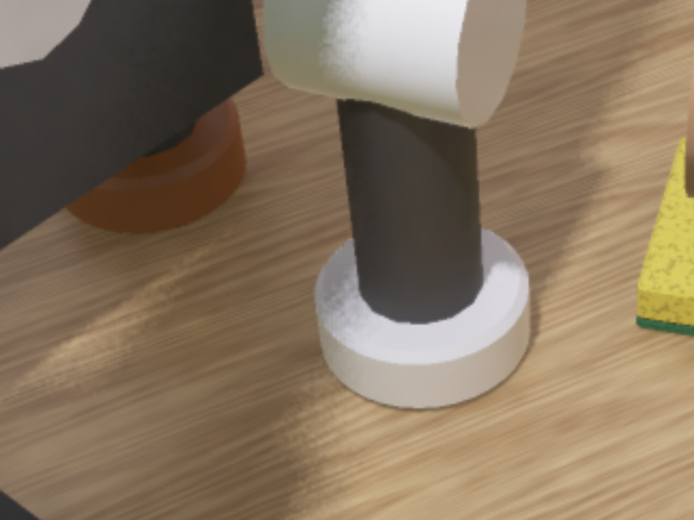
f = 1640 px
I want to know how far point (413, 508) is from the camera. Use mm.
674
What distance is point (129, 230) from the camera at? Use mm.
813
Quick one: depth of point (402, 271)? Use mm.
684
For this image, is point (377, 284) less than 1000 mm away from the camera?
yes
